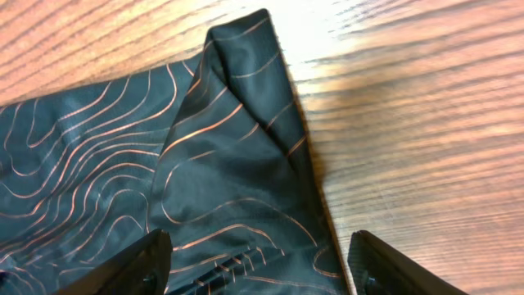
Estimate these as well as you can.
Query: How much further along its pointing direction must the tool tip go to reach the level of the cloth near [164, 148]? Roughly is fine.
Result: 7 cm or so.
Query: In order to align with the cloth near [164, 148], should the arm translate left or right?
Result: Left, judging by the image.
